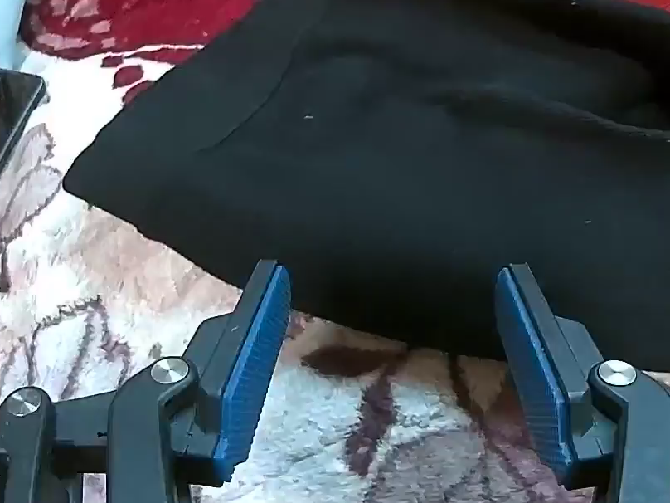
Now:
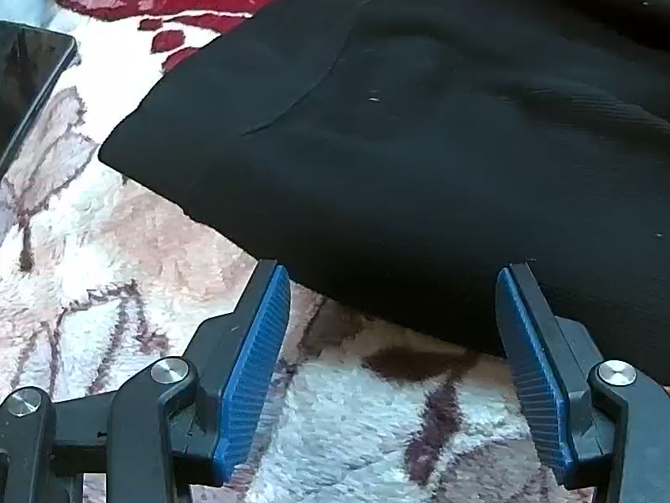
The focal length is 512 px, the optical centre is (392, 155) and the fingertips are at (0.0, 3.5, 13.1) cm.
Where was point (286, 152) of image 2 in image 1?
[228, 172]
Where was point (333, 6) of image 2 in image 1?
[280, 32]
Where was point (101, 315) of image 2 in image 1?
[70, 328]
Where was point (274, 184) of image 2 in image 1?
[213, 200]
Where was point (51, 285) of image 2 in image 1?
[27, 303]
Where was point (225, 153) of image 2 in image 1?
[174, 176]
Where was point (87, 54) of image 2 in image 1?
[55, 92]
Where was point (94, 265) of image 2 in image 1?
[64, 283]
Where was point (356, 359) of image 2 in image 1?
[296, 358]
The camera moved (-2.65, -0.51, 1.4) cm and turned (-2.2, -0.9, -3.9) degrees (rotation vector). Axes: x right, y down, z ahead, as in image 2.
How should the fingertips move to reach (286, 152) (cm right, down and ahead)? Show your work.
In image 1: (228, 172)
Lens distortion: too large to triangulate
Estimated depth ≈ 19.8 cm
Right of the camera = (x - centre x) * depth / focal length = (286 - 392) * 19.8 / 512 = -4.1 cm
Down from the camera = (y - centre y) * depth / focal length = (152 - 155) * 19.8 / 512 = -0.1 cm
Offset = (right, down, depth) - fingertips = (-4.1, -0.1, 19.8) - (0.0, 3.5, 13.1) = (-4.1, -3.6, 6.7) cm
Between the fingers? no
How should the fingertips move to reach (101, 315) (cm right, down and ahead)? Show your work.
In image 1: (70, 328)
Lens distortion: too large to triangulate
Estimated depth ≈ 17.8 cm
Right of the camera ≈ -11.9 cm
Down from the camera ≈ 6.6 cm
Offset = (right, down, depth) - fingertips = (-11.9, 6.6, 17.8) - (0.0, 3.5, 13.1) = (-11.9, 3.1, 4.7) cm
Between the fingers? no
